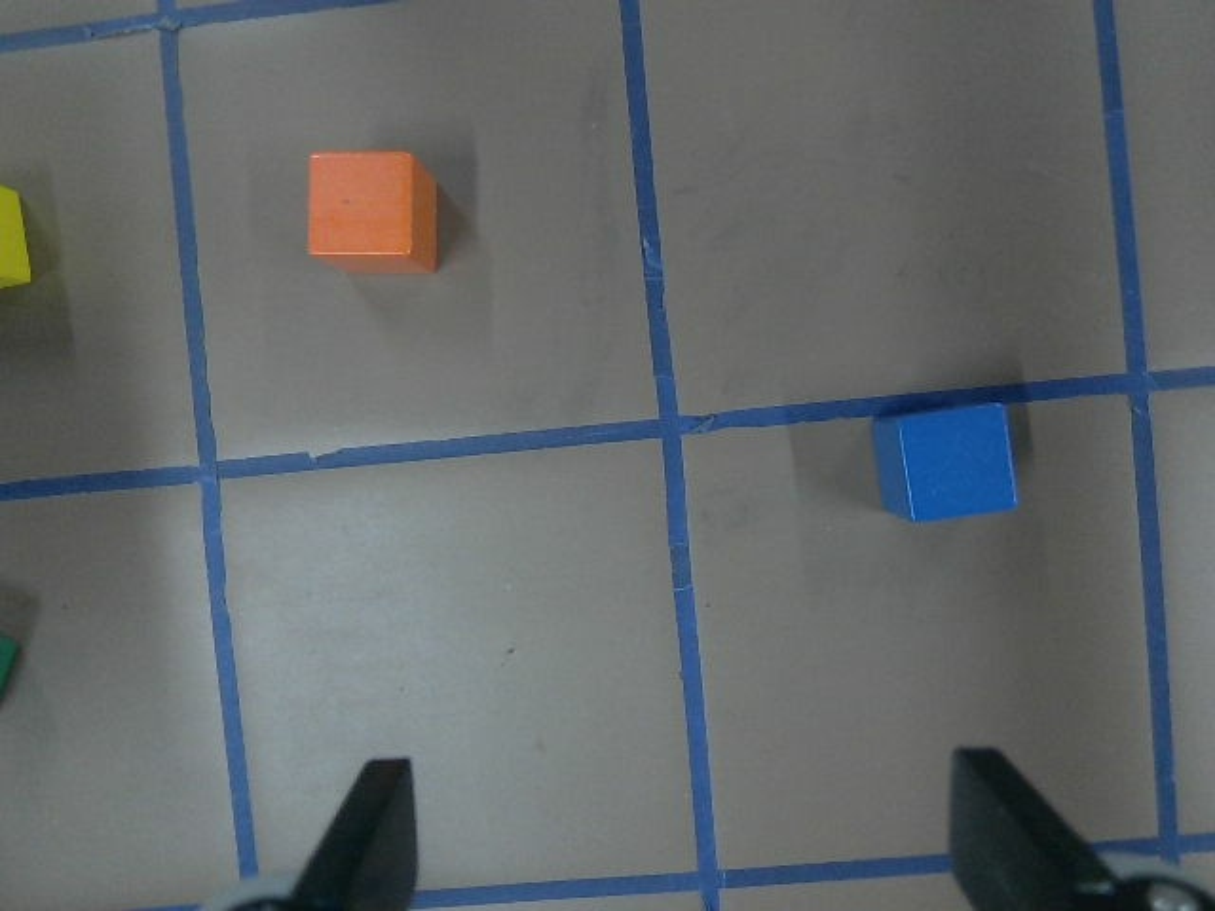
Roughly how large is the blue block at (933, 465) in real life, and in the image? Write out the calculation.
Actual size ≈ 5.9 cm
Edges: (880, 472), (1010, 455)
Apparent size = √((1010 - 880)² + (472 - 455)²) = 131 px
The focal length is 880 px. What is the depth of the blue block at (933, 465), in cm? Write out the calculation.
Depth = focal length · actual size / apparent size = 880 · 5.9 / 131 = 39.6 cm
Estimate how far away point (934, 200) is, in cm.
44.7
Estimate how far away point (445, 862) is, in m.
0.469
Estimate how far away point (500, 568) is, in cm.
46.3
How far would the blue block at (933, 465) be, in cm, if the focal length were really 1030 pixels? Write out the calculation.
Depth = focal length · actual size / apparent size = 1030 · 5.9 / 131 = 46.4 cm
